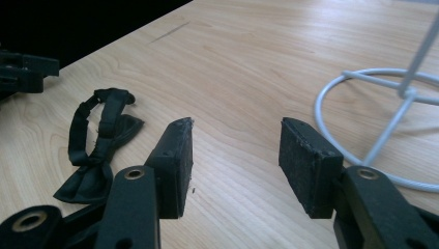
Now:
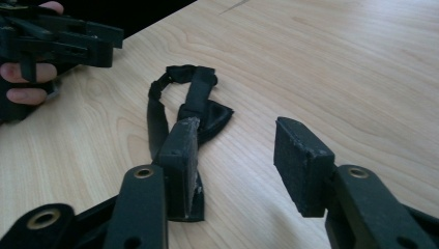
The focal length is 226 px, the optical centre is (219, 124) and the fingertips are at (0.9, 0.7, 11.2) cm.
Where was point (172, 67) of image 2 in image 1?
[99, 91]
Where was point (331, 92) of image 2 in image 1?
[218, 102]
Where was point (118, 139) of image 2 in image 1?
[50, 152]
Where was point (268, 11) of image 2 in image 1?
[186, 41]
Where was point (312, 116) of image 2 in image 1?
[201, 121]
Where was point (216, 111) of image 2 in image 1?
[130, 122]
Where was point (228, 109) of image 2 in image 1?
[139, 120]
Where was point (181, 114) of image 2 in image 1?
[99, 126]
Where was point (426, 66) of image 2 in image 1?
[282, 81]
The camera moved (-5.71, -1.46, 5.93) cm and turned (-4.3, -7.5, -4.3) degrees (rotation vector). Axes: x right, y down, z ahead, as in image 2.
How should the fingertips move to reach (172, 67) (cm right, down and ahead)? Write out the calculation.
Match in image 1: (99, 91)
Lens distortion: small
With the camera's turn undone = (99, 91) rotated by (4.3, 7.5, 4.3) degrees = (136, 68)
Shift in x = 136 − 172 = -36 px
Pixels from centre = 136 − 219 = -83 px
Depth = (focal length × move right − pixels from centre × move ahead) ÷ shift = (226 × (-5.71) − (-83) × 5.93) ÷ (-36) = (-1290.46 − (-492.19)) ÷ (-36) = -798.27 ÷ (-36) = 22.2 cm
Right of the camera = (x − centre x) × depth ÷ focal length = (172 − 219) × 22.2 ÷ 226 = -4.6 cm
Down from the camera = (y − centre y) × depth ÷ focal length = (67 − 124) × 22.2 ÷ 226 = -5.6 cm
Offset = (right, down, depth) − fingertips = (-4.6, -5.6, 22.2) − (0.9, 0.7, 11.2) = (-5.5, -6.3, 11.0) cm
Between the fingers? no
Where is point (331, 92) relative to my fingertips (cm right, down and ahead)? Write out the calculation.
Match in image 1: (218, 102)
Lens distortion: small
With the camera's turn undone = (218, 102) rotated by (4.3, 7.5, 4.3) degrees = (250, 86)
Shift in x = 250 − 331 = -81 px
Pixels from centre = 250 − 219 = 31 px
Depth = (focal length × move right − pixels from centre × move ahead) ÷ shift = (226 × (-5.71) − 31 × 5.93) ÷ (-81) = (-1290.46 − 183.83) ÷ (-81) = -1474.29 ÷ (-81) = 18.2 cm
Right of the camera = (x − centre x) × depth ÷ focal length = (331 − 219) × 18.2 ÷ 226 = 9.0 cm
Down from the camera = (y − centre y) × depth ÷ focal length = (92 − 124) × 18.2 ÷ 226 = -2.6 cm
Offset = (right, down, depth) − fingertips = (9.0, -2.6, 18.2) − (0.9, 0.7, 11.2) = (8.1, -3.3, 7.0) cm
Between the fingers? no
